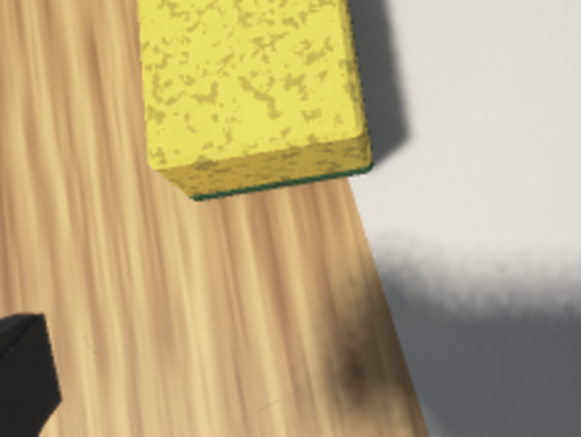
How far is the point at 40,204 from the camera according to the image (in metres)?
0.260

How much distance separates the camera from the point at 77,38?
0.273m

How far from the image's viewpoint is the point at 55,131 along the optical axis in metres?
0.265

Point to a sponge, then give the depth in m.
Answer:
[246, 33], 0.216 m

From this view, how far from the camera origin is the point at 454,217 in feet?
0.754

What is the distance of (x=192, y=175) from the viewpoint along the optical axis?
221mm

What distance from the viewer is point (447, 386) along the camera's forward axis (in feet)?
0.717

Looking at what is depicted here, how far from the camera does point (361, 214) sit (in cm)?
23.6
